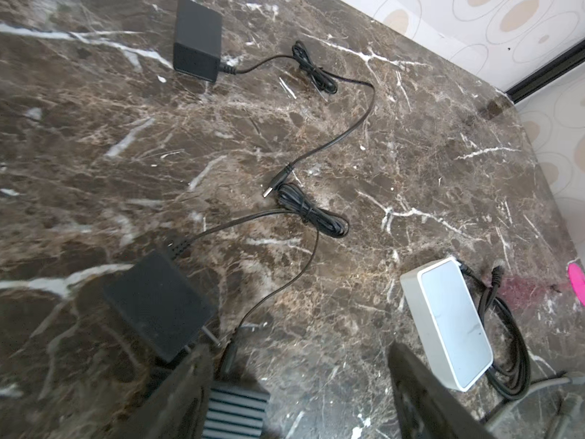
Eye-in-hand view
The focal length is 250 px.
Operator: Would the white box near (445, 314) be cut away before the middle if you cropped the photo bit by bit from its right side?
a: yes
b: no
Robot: a: yes
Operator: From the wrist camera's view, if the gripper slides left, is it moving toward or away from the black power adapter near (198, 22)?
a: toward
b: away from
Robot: a: toward
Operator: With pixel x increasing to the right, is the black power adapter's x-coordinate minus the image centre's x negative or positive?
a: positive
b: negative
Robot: b: negative
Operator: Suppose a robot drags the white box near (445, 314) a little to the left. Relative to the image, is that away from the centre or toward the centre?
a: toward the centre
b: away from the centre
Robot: a: toward the centre
